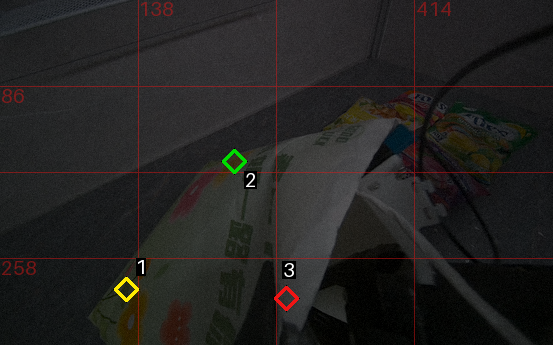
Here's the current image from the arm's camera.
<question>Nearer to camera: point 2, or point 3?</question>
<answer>Point 3.</answer>
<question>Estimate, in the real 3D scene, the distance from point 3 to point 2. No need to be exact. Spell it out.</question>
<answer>One hundred seventeen millimetres.</answer>
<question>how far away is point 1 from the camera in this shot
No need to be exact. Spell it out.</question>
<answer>One hundred fifty-four millimetres.</answer>
